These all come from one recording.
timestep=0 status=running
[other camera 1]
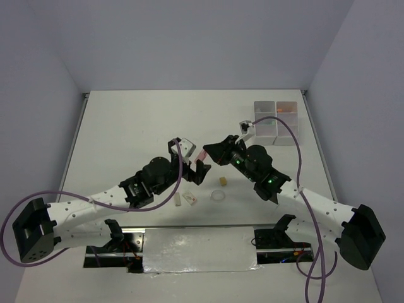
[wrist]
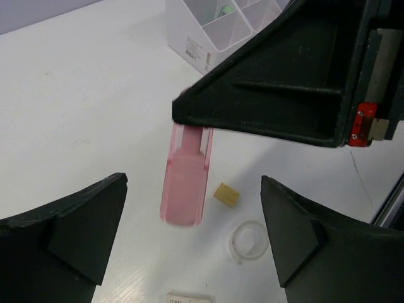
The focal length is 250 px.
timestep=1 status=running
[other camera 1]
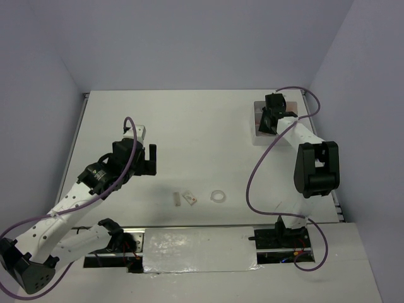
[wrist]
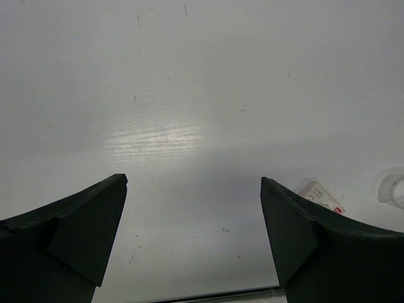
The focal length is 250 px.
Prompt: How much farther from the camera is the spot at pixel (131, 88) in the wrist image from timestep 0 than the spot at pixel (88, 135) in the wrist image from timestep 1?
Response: 12.1cm

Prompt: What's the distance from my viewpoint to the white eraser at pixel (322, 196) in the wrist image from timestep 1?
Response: 31.5cm

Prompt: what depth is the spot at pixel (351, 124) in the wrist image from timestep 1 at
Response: 32.9cm

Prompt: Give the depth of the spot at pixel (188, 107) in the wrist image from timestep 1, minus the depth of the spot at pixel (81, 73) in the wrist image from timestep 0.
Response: -12.2cm

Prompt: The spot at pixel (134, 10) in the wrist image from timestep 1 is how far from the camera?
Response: 32.4cm

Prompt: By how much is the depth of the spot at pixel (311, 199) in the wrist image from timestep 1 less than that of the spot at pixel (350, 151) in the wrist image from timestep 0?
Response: 11.4cm

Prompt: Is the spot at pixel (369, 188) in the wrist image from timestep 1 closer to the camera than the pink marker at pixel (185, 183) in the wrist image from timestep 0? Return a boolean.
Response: false

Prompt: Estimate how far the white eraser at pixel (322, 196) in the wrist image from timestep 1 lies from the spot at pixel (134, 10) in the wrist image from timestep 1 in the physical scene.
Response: 34.4cm

